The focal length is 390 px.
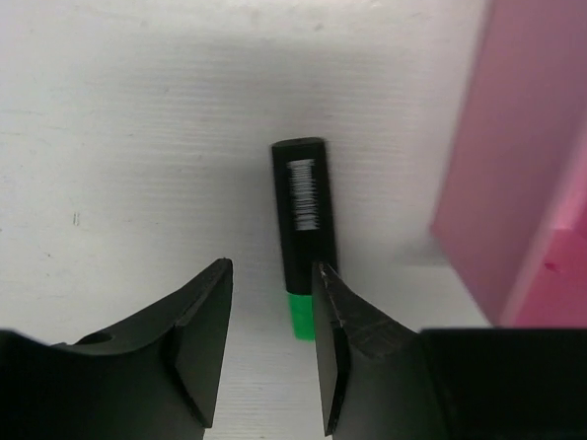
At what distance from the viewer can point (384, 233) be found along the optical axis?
19.1cm

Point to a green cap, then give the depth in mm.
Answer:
(301,318), 197 mm

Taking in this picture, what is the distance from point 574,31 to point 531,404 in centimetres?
11.4

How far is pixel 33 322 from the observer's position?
209 mm

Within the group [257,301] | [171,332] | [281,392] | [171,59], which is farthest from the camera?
[281,392]

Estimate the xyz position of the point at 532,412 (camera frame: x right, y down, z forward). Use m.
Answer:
(0.018, 0.015, 0.030)

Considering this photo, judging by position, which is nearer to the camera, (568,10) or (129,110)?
(568,10)

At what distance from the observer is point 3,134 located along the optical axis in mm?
161

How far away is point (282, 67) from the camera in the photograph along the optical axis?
154 millimetres

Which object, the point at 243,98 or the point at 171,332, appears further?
the point at 243,98

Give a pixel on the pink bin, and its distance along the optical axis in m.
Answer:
(529, 173), 0.118 m

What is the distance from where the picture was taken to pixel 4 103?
15.5 cm

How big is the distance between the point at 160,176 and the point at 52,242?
0.07 metres

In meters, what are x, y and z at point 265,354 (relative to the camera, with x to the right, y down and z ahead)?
(-0.016, 0.079, 0.226)

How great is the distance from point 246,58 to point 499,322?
0.434 ft

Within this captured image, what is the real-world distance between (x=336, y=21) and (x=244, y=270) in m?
0.12

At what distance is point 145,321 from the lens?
85 millimetres

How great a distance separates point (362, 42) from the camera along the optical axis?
0.495ft

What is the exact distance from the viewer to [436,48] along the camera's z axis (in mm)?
153
